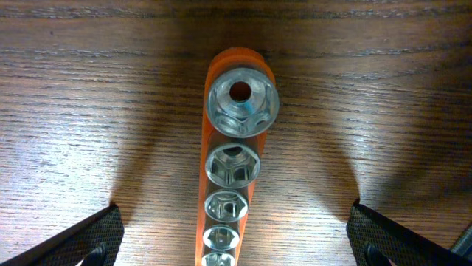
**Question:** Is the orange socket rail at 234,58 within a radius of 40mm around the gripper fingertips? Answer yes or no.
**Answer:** No.

